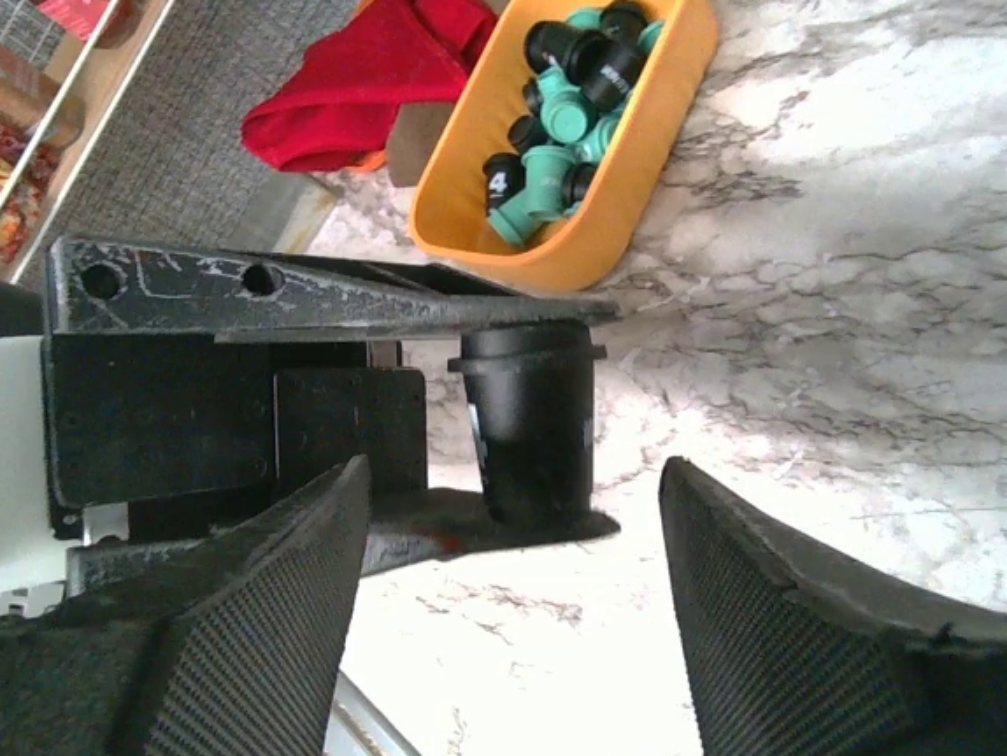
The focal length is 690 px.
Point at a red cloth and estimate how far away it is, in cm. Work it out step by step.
Position in the image: (413, 46)
Edges: (265, 161), (479, 1)
Size in the image = sqrt((479 - 265)^2 + (161 - 1)^2) = 267 px
True size ≈ 23.2 cm
Depth = focal length * true size / size in the image = 690 * 23.2 / 267 = 60.0 cm
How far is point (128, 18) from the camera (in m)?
0.57
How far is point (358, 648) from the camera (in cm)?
46.4
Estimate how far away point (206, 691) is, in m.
0.07
